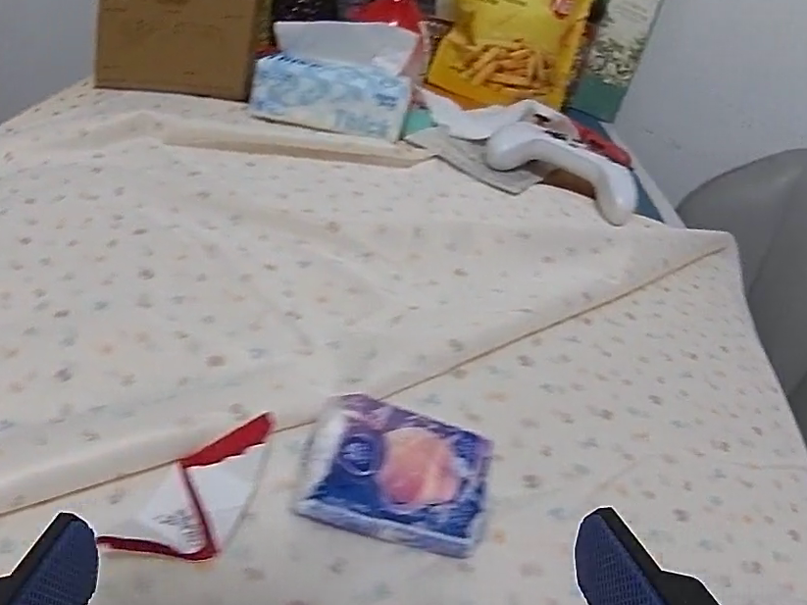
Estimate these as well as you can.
If the blue tissue pack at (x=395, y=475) is towed to the right on screen, is it being pulled toward the torn red-and-white wrapper?
[a] no
[b] yes

a

If the torn red-and-white wrapper is pushed straight away from the white game controller, which way does the torn red-and-white wrapper slide in the image, left or right?
[a] left
[b] right

a

Calling sorted(objects, key=lambda o: o.y) on pixel coordinates with y pointing down, which is last, the torn red-and-white wrapper or the white game controller?
[a] the white game controller
[b] the torn red-and-white wrapper

b

Leave the rightmost of the two items and take the other. Which one gets taken, the white game controller or the blue tissue pack?
[a] the blue tissue pack
[b] the white game controller

a

If a gripper is opened to exactly fit the cardboard box at (x=167, y=36) and then used on the blue tissue pack, would the opening be too wide or too narrow?
[a] too narrow
[b] too wide

b

